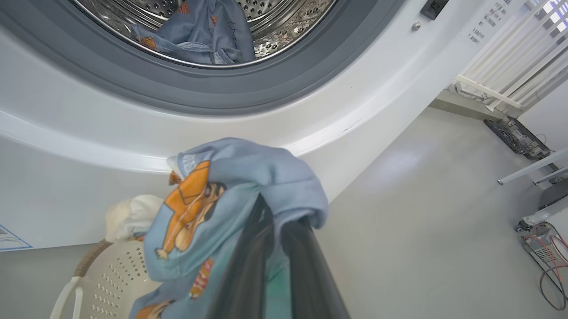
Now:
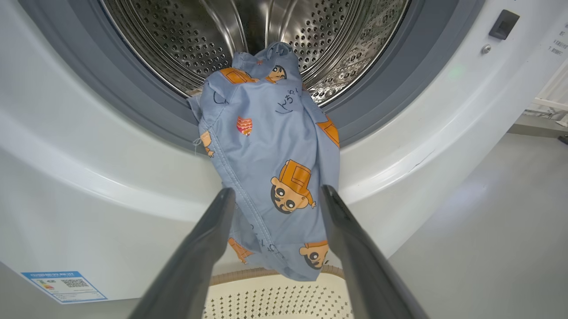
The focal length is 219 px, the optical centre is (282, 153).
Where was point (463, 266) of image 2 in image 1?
[383, 223]
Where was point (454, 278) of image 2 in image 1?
[374, 232]
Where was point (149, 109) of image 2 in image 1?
[55, 39]
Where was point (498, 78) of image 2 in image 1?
[425, 55]
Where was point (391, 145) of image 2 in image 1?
[325, 109]
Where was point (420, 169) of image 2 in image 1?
[349, 134]
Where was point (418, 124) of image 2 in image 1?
[351, 91]
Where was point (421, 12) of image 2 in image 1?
out of view
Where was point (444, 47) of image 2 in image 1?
[379, 15]
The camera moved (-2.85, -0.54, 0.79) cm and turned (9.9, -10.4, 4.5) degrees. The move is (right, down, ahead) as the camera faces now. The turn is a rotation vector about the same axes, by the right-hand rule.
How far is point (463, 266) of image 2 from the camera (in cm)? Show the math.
In image 1: (383, 223)
Lens distortion: too large to triangulate
Depth by eye ≈ 50.3 cm
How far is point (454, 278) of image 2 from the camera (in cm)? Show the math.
In image 1: (374, 232)
Lens distortion: too large to triangulate
Depth by eye ≈ 47.6 cm
